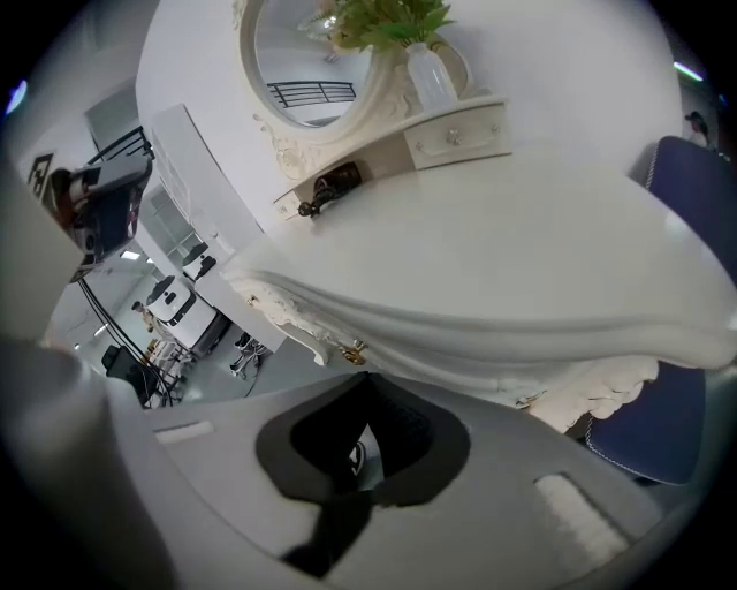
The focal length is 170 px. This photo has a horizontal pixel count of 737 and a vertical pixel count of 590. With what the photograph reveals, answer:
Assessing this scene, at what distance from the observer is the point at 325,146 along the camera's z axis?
16.84 inches

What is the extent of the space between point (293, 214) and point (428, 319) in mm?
631

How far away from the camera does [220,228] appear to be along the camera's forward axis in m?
0.907

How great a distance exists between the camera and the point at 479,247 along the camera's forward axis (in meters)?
0.082

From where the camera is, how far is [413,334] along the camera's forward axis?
0.245 ft

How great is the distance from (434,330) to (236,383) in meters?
1.751

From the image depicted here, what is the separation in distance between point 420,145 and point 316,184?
0.797 feet

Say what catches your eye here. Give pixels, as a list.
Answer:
- gold handle (351, 353)

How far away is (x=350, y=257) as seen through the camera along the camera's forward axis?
13.2 centimetres

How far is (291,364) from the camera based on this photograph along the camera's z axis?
1.104 metres

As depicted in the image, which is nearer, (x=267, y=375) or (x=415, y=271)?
(x=415, y=271)

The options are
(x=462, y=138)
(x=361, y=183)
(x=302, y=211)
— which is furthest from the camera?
(x=361, y=183)

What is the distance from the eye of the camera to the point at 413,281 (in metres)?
0.085

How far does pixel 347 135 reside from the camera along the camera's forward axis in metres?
0.373

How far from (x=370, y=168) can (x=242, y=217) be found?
1073 millimetres

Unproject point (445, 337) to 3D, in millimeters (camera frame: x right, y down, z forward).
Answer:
(31, 19, 66)

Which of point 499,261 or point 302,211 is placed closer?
point 499,261

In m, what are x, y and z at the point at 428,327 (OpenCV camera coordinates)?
(0.025, 0.015, 0.069)
